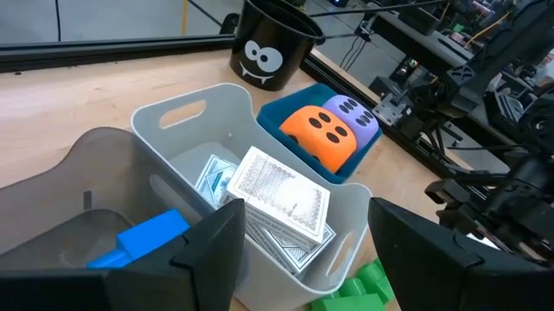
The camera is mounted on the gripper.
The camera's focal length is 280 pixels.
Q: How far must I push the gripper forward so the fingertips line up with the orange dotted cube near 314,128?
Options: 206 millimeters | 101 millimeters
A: 206 millimeters
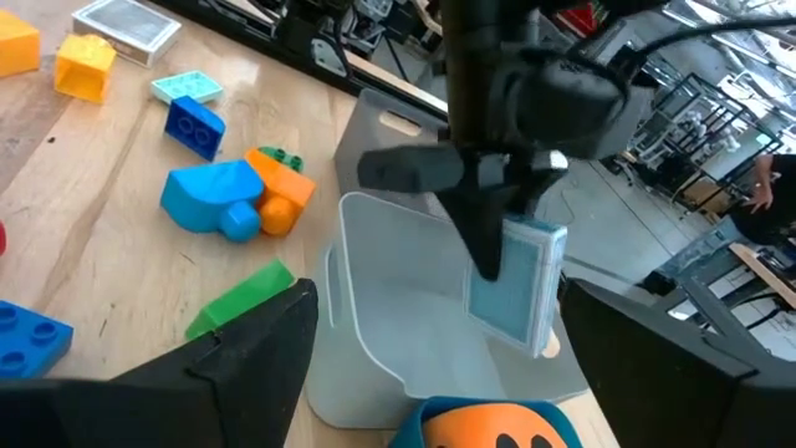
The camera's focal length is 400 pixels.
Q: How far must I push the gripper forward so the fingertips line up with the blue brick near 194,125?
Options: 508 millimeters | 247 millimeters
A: 247 millimeters
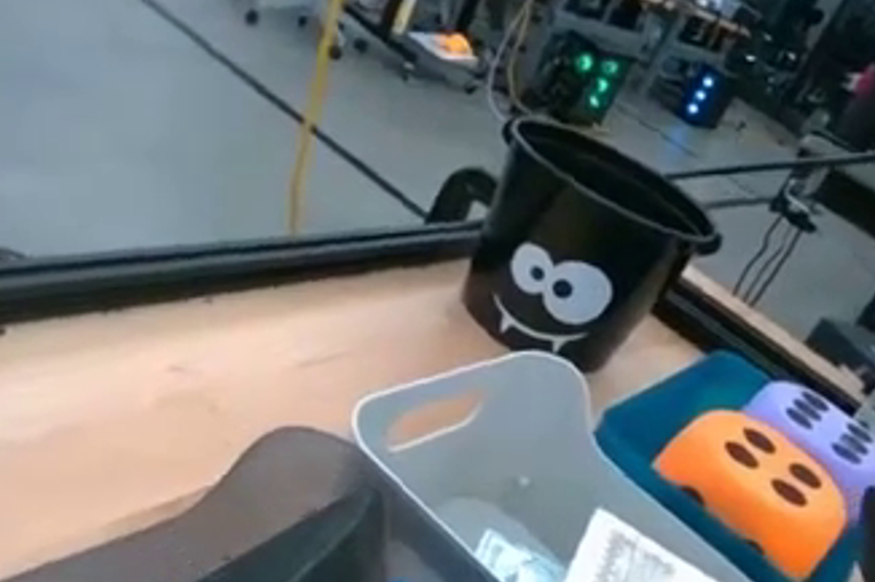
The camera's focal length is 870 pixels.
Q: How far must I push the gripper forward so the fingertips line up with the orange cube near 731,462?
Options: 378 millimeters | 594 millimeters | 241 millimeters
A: 241 millimeters
